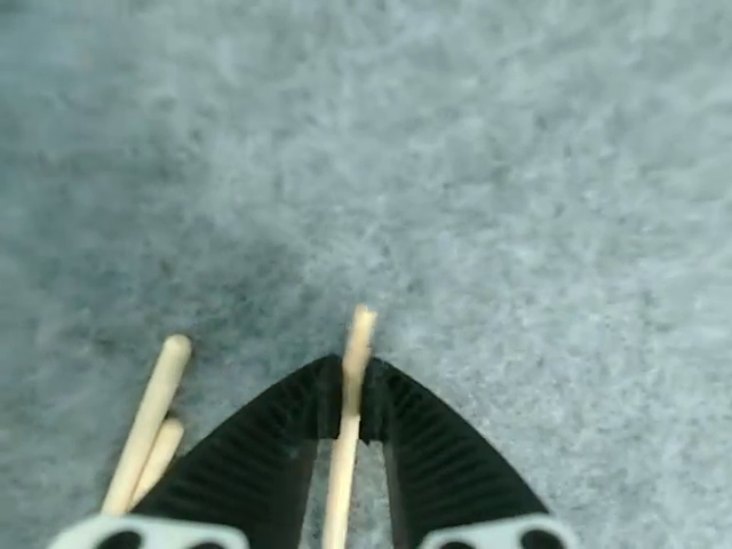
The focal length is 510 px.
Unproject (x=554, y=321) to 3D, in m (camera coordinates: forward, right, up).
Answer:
(0.113, 0.038, -0.010)

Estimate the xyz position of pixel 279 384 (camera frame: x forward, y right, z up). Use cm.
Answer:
(11.2, -2.2, -2.4)

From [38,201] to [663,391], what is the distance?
0.141m

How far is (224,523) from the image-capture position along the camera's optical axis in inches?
3.06

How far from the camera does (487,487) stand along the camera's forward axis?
0.281ft

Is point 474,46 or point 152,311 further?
point 152,311

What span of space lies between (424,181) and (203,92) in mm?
43

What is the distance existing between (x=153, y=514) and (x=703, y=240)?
0.111 m

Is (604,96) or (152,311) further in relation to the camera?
(152,311)

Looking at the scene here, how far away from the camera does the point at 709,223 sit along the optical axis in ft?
0.332

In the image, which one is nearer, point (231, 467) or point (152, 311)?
point (231, 467)

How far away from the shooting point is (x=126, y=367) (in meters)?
0.119

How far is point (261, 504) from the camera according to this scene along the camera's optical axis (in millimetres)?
82

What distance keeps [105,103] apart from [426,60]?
2.27 inches

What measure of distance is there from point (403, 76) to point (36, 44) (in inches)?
2.52

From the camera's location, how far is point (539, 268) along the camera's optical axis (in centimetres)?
10.7

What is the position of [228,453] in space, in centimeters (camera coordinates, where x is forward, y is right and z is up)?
(9.2, -2.7, -3.2)

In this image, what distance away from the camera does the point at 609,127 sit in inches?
3.63

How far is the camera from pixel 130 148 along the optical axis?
9.7 cm

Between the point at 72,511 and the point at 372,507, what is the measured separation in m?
0.082

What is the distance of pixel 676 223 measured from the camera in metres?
0.101
